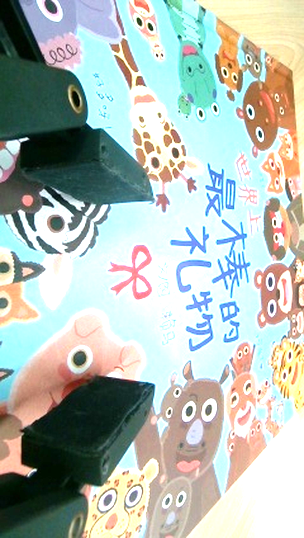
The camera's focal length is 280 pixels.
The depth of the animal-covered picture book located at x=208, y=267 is 147 mm.
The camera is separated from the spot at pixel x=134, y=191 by 81 mm.
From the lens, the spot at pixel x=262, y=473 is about 218 mm away.
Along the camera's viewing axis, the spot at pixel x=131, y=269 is 115 mm out.
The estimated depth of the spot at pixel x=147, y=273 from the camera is 120 mm.
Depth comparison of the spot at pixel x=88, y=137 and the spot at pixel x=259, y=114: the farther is the spot at pixel x=259, y=114.
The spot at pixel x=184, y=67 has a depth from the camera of 137 mm.
